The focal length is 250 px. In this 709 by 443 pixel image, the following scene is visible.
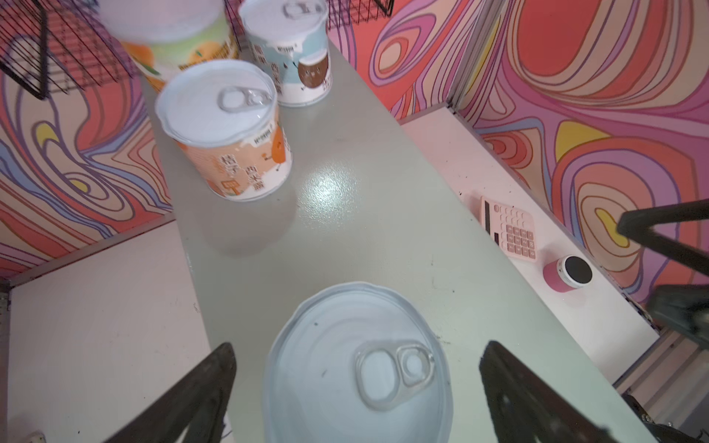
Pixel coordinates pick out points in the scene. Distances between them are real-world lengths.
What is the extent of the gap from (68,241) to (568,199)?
1156 millimetres

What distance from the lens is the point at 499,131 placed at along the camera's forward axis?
728 millimetres

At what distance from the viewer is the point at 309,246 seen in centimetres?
18.9

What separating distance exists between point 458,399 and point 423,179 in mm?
150

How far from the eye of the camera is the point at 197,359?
0.456 meters

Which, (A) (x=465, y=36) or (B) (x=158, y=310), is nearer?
(B) (x=158, y=310)

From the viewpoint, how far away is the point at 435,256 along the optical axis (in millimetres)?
189

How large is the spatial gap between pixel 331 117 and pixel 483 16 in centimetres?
63.2

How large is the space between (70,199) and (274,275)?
569 millimetres

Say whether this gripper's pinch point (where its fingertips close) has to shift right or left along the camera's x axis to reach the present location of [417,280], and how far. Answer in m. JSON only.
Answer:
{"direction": "right", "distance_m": 0.045}

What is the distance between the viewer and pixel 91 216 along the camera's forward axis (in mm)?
513

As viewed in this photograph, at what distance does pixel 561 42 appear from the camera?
0.512 m

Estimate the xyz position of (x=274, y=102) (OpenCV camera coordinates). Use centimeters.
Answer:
(-5.6, -7.3, 16.8)

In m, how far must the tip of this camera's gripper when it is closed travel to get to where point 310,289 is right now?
0.087

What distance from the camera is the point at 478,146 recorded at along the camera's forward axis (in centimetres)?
71.1

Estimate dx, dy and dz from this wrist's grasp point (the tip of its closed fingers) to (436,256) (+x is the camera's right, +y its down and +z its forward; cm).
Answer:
(6.2, -2.4, 9.5)

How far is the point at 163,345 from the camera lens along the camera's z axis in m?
0.464

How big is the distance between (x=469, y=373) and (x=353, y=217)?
0.126 m

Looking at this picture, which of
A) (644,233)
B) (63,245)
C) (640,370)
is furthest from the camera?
(63,245)

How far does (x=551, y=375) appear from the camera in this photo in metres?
0.158

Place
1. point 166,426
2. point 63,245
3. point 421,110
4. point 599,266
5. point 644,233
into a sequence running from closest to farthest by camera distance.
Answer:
point 166,426
point 644,233
point 63,245
point 599,266
point 421,110

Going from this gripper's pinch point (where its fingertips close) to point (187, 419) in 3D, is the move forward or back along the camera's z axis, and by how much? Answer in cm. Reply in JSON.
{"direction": "back", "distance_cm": 2.5}

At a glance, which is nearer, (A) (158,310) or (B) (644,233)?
(B) (644,233)

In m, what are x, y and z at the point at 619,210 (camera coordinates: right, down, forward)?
(0.567, -0.014, 0.534)

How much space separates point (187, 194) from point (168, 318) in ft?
1.366

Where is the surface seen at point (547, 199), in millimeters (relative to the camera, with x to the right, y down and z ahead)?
(519, -46, 677)
